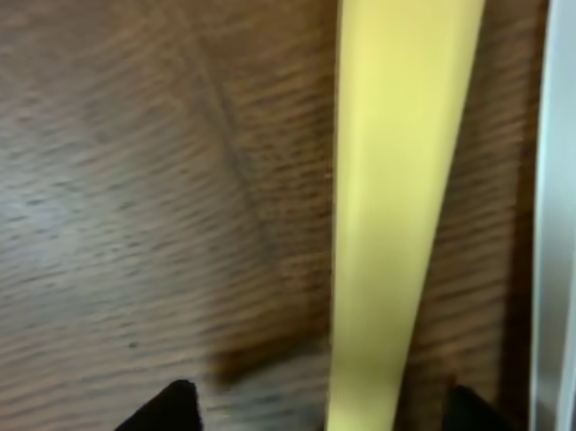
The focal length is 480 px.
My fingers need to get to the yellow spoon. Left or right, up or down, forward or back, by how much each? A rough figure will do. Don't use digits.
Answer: right by one centimetre; up by seven centimetres; forward by one centimetre
